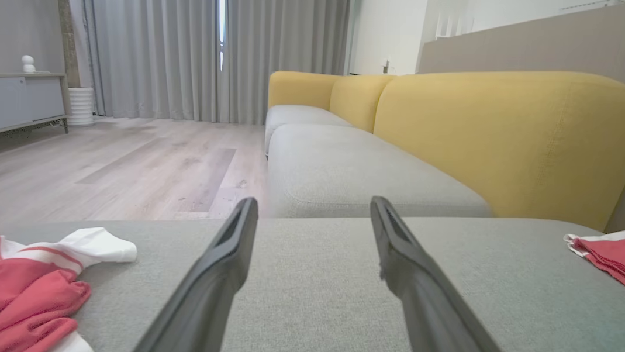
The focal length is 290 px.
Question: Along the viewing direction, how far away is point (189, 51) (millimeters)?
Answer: 3299 mm

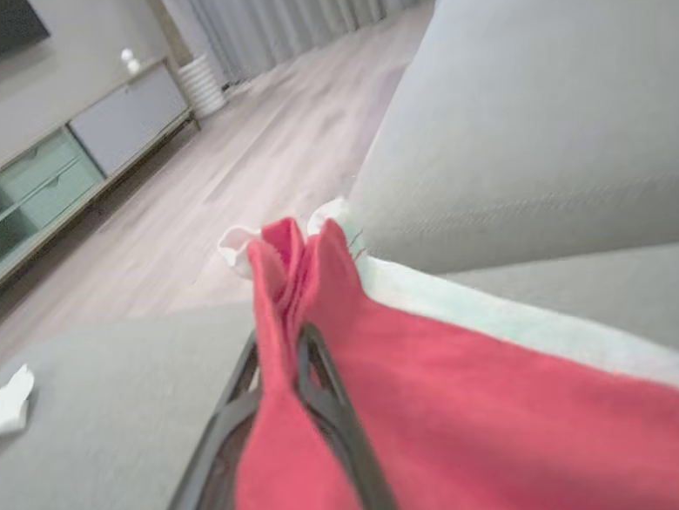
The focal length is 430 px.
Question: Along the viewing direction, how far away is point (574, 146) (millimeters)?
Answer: 401 mm

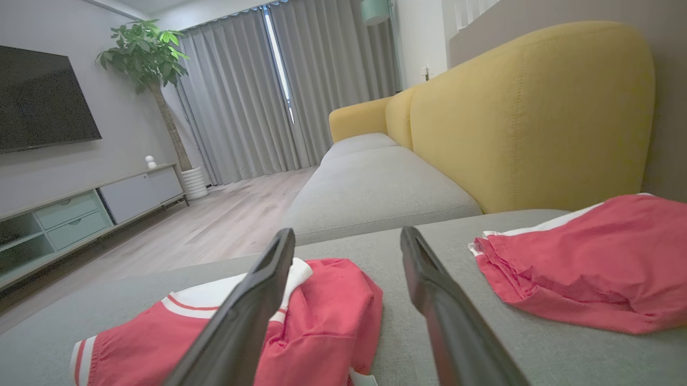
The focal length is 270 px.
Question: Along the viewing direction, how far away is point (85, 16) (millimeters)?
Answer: 2343 mm

